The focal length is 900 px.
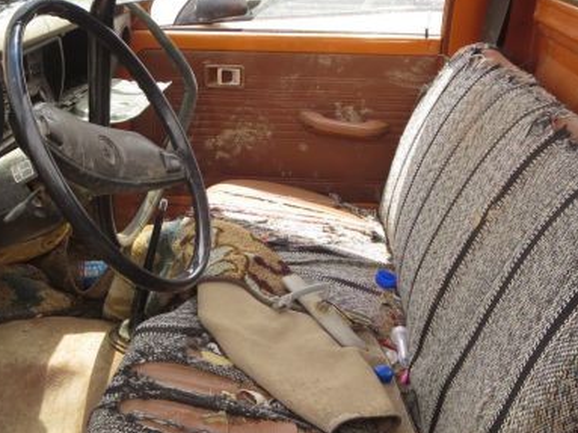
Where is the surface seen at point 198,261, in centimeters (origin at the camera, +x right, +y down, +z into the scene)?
(-19, 9, 184)

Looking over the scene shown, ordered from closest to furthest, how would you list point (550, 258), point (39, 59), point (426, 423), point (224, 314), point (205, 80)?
point (550, 258) < point (426, 423) < point (224, 314) < point (39, 59) < point (205, 80)

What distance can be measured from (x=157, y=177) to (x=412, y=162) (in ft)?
2.86

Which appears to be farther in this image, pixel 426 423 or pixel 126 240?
pixel 126 240

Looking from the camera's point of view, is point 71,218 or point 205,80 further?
point 205,80

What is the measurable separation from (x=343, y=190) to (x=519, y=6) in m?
0.83

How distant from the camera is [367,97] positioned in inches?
115

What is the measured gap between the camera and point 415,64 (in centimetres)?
287

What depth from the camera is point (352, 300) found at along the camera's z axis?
7.12ft

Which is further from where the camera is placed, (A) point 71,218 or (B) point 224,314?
(B) point 224,314

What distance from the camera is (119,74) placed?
2.76 meters

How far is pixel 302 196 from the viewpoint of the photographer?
9.51 feet

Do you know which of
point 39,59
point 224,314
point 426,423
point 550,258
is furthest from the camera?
point 39,59

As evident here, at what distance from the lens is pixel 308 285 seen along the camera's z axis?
212 cm

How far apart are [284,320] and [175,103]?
1.22 meters

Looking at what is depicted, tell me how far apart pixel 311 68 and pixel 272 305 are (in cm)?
112

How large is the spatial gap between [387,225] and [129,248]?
741 mm

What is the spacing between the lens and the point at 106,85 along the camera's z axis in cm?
196

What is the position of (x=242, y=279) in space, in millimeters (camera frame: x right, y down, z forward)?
(-110, 148, 2105)

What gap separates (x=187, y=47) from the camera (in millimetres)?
2927

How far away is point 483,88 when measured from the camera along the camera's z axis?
82.2 inches

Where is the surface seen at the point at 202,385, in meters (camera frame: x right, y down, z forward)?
(-0.17, 0.33, 1.76)

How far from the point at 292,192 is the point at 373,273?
633 millimetres
